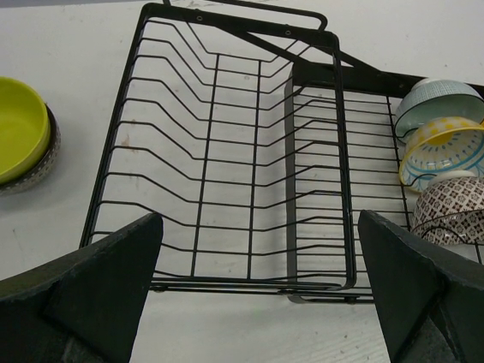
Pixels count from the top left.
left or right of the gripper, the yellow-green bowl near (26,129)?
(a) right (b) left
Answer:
(b) left
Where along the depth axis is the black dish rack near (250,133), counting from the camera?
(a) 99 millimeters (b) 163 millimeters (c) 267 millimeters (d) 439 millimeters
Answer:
(d) 439 millimeters
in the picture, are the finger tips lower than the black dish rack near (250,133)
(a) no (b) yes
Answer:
(b) yes
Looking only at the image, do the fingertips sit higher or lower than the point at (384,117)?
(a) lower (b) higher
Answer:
(a) lower
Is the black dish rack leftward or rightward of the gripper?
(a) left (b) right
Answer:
(a) left
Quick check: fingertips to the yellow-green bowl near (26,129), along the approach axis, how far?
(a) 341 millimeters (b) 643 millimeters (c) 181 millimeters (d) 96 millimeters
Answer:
(c) 181 millimeters
